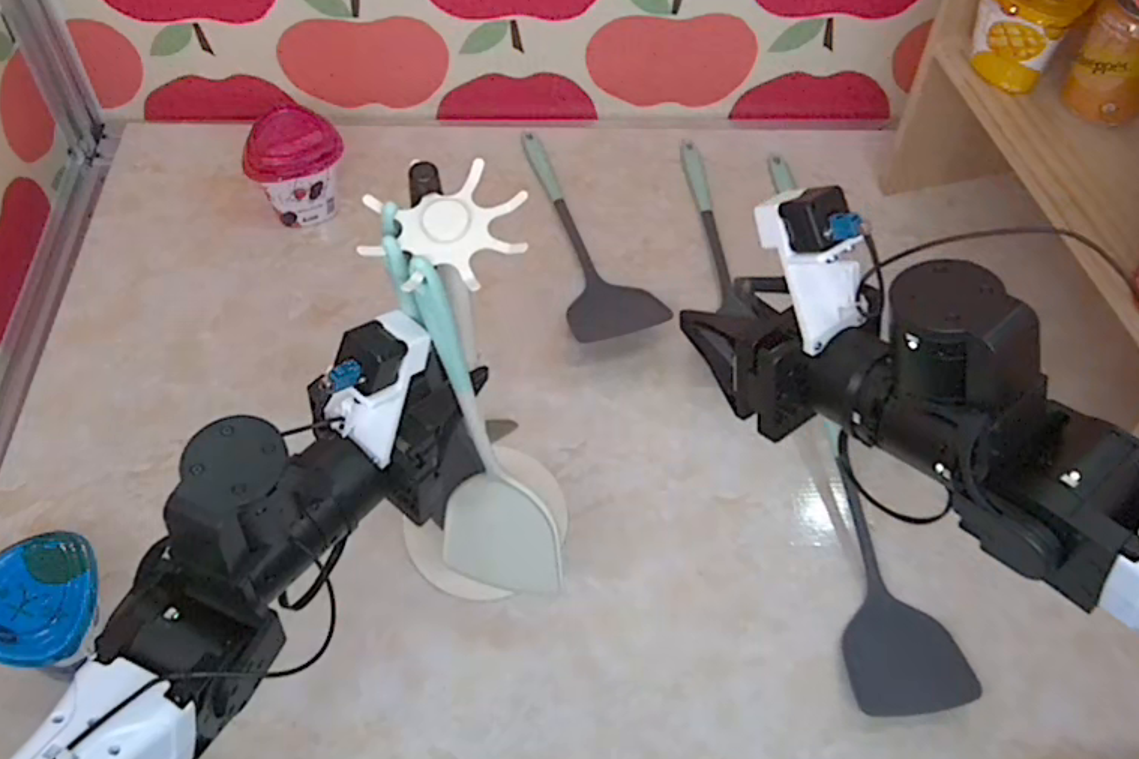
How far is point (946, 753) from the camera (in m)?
0.822
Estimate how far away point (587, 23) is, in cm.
117.2
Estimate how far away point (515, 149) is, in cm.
121.9
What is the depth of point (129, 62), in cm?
120.9
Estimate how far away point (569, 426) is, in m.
1.003
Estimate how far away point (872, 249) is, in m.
0.605
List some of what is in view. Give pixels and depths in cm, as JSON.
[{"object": "grey slotted utensil mint handle", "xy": [896, 660], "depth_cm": 88.3}, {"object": "pink lid yogurt cup", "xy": [290, 153], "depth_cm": 107.2}, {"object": "orange schweppes can", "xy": [1114, 65], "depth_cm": 88.4}, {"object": "blue plastic bowl", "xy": [30, 600], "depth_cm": 79.2}]
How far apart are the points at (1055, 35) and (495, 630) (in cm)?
66.6
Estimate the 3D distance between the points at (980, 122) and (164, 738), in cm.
78.4
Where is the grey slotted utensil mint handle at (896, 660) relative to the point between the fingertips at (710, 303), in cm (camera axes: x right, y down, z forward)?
17.1, 29.7, 14.8
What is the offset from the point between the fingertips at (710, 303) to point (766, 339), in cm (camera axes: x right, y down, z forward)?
2.0, 1.5, -8.6
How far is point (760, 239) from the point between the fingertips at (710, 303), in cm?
10.3
